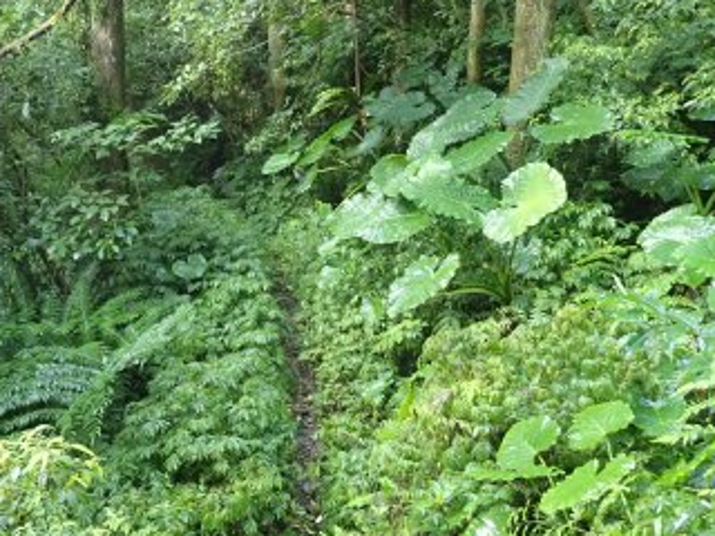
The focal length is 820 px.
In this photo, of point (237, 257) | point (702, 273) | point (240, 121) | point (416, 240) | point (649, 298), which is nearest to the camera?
point (702, 273)

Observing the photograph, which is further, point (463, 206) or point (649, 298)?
point (463, 206)

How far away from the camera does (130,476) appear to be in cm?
452

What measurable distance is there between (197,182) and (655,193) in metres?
6.70

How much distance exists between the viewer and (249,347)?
19.5 feet

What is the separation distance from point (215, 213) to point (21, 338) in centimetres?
340

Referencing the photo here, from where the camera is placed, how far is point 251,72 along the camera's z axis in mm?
11075

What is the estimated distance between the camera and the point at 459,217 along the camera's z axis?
5400mm

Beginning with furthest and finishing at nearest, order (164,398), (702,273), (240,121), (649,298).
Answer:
1. (240,121)
2. (164,398)
3. (649,298)
4. (702,273)

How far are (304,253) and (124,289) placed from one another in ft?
6.42

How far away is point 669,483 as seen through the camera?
2975 millimetres

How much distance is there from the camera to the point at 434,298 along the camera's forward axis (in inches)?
223

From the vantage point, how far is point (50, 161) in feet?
22.9

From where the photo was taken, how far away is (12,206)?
6.44 meters

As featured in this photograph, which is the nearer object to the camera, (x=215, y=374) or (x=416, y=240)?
(x=215, y=374)

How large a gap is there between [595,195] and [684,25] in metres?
1.33

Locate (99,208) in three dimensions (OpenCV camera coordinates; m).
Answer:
(-2.04, -0.47, 6.35)

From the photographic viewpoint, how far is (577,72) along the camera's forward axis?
6.30m

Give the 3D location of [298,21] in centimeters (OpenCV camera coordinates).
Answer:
(-65, -258, 884)

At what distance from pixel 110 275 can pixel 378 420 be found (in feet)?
9.54

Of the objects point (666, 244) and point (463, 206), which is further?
point (463, 206)

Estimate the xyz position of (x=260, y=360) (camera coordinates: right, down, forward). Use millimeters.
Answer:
(-678, 644, 5623)

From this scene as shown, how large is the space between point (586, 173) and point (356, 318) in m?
1.99
